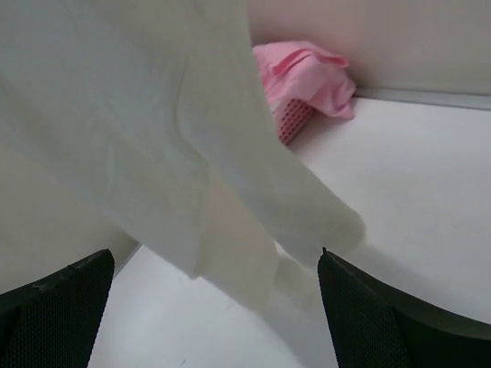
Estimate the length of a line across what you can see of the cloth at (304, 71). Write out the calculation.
Physical size: about 9.7 cm
Opposite edges: (300, 99), (310, 42)
Size in the image = sqrt((310 - 300)^2 + (99 - 42)^2) = 58 px
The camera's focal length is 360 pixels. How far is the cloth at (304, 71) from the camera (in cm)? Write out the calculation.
Depth = focal length * physical size / size in the image = 360 * 9.7 / 58 = 60.2 cm
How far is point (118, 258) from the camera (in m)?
0.802
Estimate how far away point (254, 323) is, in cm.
47.9
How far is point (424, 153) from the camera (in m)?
0.471
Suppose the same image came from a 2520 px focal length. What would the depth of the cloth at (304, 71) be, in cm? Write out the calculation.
Depth = focal length * physical size / size in the image = 2520 * 9.7 / 58 = 421.4 cm
